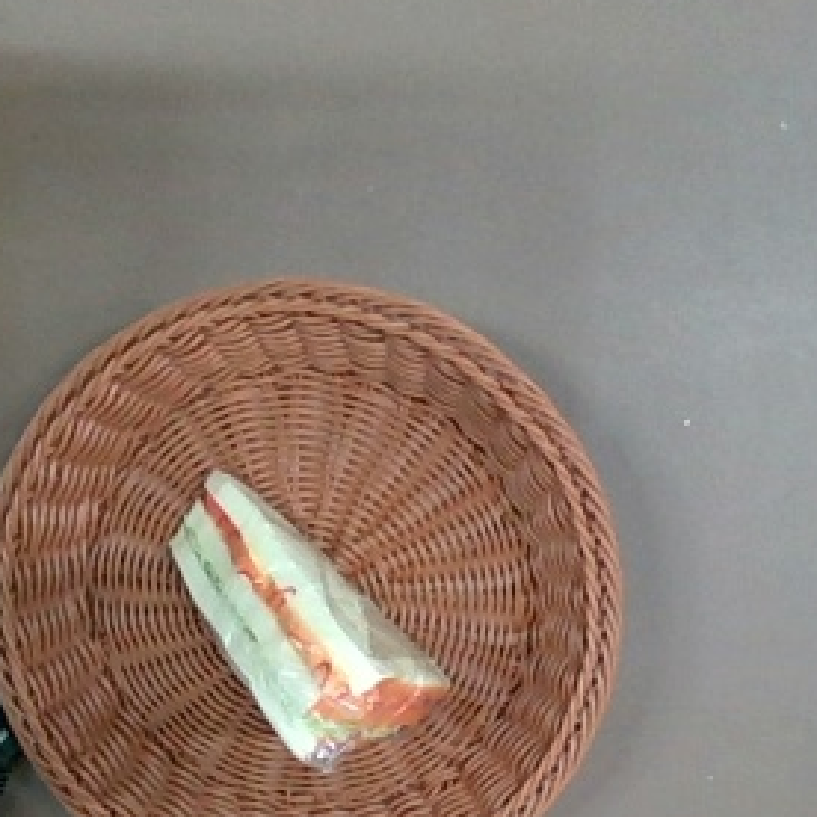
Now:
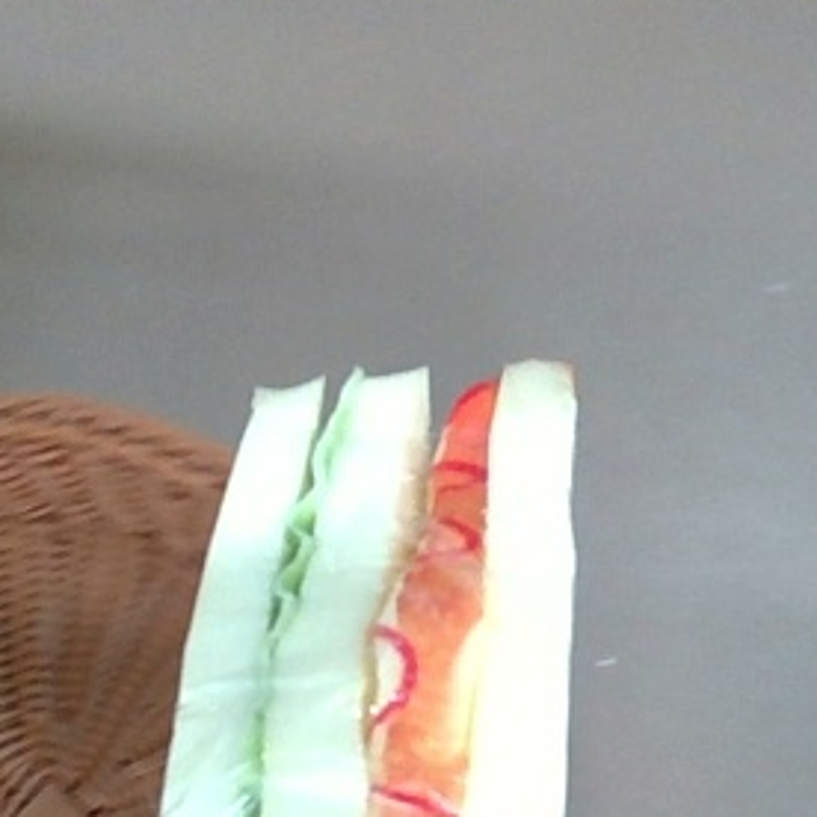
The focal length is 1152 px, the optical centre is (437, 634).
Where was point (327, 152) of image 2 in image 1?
[436, 64]
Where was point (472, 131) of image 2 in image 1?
[544, 33]
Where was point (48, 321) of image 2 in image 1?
[243, 223]
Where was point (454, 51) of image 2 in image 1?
out of view
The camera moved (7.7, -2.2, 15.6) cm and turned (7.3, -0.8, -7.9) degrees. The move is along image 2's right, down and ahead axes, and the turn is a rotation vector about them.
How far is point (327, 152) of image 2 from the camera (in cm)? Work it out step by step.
In image 1: (436, 64)
Lens distortion: small
Corrected for the turn = (436, 64) rotated by (-7.3, 0.8, 7.9) degrees = (516, 242)
Shift in x = 516 - 327 = 189 px
Pixels from centre = 516 - 437 = 79 px
Depth = (focal length * move right - pixels from centre * move ahead) / shift = (1152 * 7.7 - 79 * 15.6) / 189 = (8870.4 - 1232.4) / 189 = 7638 / 189 = 40.4 cm
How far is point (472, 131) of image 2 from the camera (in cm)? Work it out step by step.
In image 1: (544, 33)
Lens distortion: small
Corrected for the turn = (544, 33) rotated by (-7.3, 0.8, 7.9) degrees = (622, 228)
Shift in x = 622 - 472 = 150 px
Pixels from centre = 622 - 437 = 185 px
Depth = (focal length * move right - pixels from centre * move ahead) / shift = (1152 * 7.7 - 185 * 15.6) / 150 = (8870.4 - 2886) / 150 = 5984.4 / 150 = 39.9 cm
